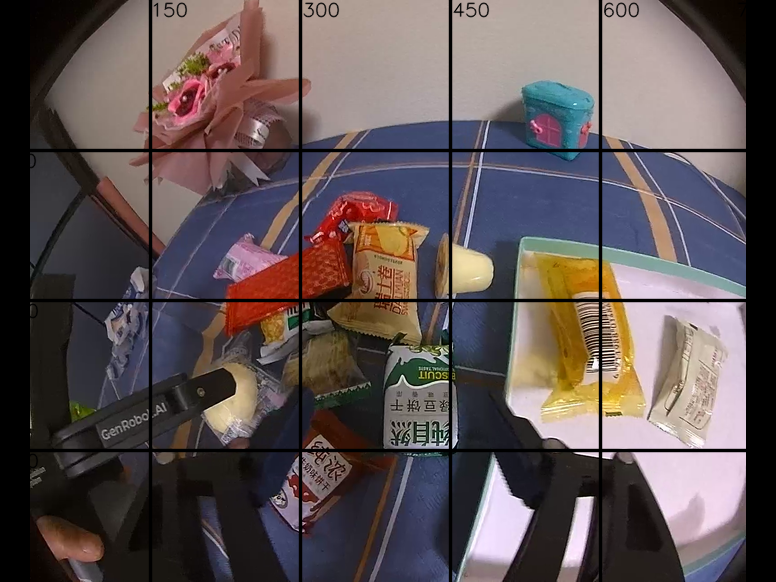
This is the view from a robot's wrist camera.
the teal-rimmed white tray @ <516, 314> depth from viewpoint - 0.150 meters.
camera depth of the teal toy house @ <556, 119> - 0.210 meters.
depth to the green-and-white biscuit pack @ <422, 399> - 0.145 meters.
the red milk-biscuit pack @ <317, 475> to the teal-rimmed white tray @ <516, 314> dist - 0.152 meters.
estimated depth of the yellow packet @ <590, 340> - 0.112 meters.
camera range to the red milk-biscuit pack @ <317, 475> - 0.141 meters.
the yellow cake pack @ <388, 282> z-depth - 0.184 meters.
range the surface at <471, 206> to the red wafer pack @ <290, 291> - 0.179 meters.
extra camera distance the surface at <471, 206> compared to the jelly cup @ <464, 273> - 0.060 meters.
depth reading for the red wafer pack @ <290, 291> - 0.204 meters.
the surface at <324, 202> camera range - 0.310 meters.
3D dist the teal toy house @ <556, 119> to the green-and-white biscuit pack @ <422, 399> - 0.322 meters.
